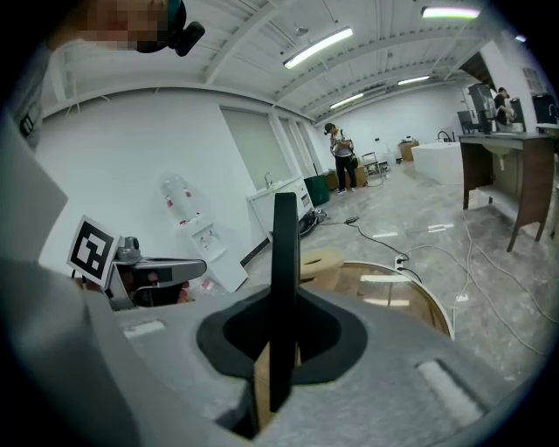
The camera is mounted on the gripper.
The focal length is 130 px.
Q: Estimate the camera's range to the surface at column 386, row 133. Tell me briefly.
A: 3.74 metres from the camera.
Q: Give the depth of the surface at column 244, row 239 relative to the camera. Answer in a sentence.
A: The camera is 1.86 metres from the surface at column 244, row 239.
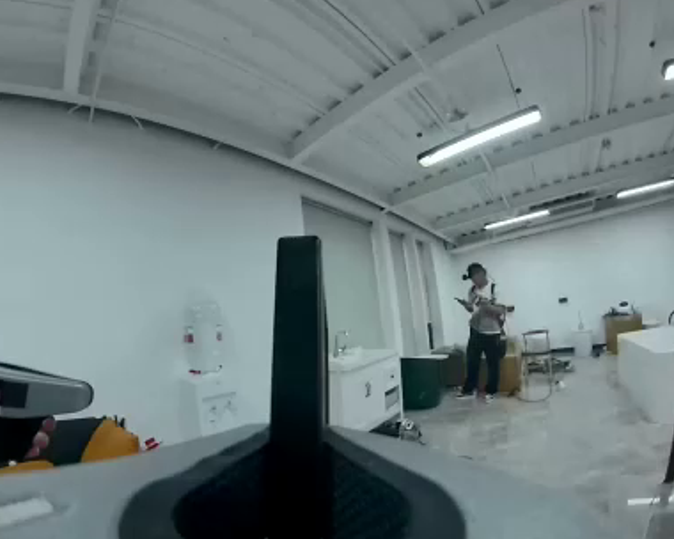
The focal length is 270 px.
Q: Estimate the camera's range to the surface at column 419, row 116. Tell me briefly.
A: 2.49 metres from the camera.
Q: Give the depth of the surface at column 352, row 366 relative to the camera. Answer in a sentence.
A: The camera is 2.10 metres from the surface at column 352, row 366.
